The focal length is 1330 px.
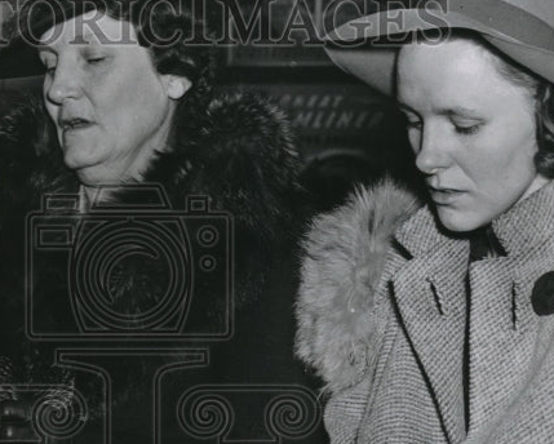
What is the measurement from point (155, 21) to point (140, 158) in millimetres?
352

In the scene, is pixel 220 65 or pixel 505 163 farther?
pixel 220 65

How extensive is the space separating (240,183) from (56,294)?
1.79 feet

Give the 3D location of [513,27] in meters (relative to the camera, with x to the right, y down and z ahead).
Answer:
(0.51, -0.42, 2.98)

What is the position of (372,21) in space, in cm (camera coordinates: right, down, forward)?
(22, -47, 317)

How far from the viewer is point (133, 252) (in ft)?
10.9

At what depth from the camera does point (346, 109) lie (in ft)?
15.4

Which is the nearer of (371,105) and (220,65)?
(220,65)

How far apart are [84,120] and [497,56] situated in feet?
3.47

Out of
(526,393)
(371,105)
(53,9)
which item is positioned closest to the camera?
(526,393)

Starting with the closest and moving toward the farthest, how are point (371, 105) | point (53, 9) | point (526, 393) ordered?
point (526, 393) → point (53, 9) → point (371, 105)

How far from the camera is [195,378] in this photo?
3.25 meters

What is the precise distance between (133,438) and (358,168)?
1.64m

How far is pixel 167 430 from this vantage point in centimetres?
325

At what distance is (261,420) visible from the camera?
3.26m

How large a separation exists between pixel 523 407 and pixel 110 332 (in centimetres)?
103

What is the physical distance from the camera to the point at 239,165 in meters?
3.32

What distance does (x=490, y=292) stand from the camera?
9.89 ft

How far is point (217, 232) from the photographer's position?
10.8 feet

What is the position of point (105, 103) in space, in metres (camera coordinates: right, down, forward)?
(-0.44, -0.30, 3.39)

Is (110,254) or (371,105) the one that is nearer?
(110,254)

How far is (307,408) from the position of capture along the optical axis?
10.8 feet

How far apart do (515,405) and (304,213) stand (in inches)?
29.8
